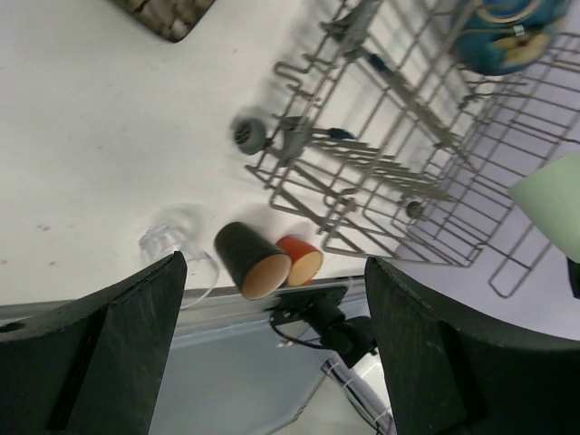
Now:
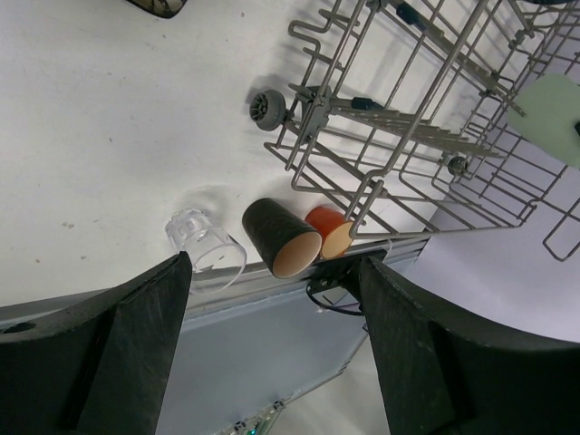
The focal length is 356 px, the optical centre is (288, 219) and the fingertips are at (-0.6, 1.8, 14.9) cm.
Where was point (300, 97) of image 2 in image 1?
[282, 125]
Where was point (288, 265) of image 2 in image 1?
[257, 287]
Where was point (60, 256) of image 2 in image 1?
[29, 260]
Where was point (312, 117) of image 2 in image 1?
[292, 142]
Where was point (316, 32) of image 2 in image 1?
[298, 72]
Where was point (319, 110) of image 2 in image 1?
[299, 136]
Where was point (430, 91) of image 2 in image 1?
[391, 135]
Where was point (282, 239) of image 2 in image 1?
[254, 259]
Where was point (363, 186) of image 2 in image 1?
[337, 203]
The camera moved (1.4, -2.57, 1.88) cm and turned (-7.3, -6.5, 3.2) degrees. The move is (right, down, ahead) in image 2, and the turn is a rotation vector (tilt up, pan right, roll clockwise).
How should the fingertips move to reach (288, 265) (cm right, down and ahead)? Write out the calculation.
Same point in image 1: (257, 287)
Lens distortion: small
Without the rotation = (257, 287) rotated by (7.3, 6.5, -3.2) degrees = (300, 241)
Disparity in y = 241 - 265 = -24 px
Pixels from centre = 241 - 219 = 22 px
Depth = (focal length * move down - pixels from centre * move ahead) / disparity = (356 * (-2.57) - 22 * 1.88) / (-24) = (-914.92 - 41.36) / (-24) = -956.28 / (-24) = 39.8 cm
Right of the camera = (x - centre x) * depth / focal length = (288 - 288) * 39.8 / 356 = 0.0 cm
Down from the camera = (y - centre y) * depth / focal length = (265 - 219) * 39.8 / 356 = 5.1 cm
From the fingertips = (right, down, depth) - fingertips = (0.0, 5.1, 39.8) - (-0.6, 1.8, 14.9) = (0.6, 3.3, 24.9) cm
Would the fingertips close on that exact spot? no
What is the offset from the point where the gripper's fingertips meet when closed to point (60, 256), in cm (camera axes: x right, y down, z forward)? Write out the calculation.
Same point in image 1: (29, 260)
Lens distortion: small
Without the rotation = (29, 260) rotated by (7.3, 6.5, -3.2) degrees = (89, 225)
Disparity in y = 225 - 256 = -31 px
Pixels from centre = 225 - 219 = 6 px
Depth = (focal length * move down - pixels from centre * move ahead) / disparity = (356 * (-2.57) - 6 * 1.88) / (-31) = (-914.92 - 11.28) / (-31) = -926.2 / (-31) = 29.9 cm
Right of the camera: about -19.4 cm
Down from the camera: about 3.2 cm
From the fingertips = (right, down, depth) - fingertips = (-19.4, 3.2, 29.9) - (-0.6, 1.8, 14.9) = (-18.8, 1.4, 15.0) cm
Would the fingertips close on that exact spot? no
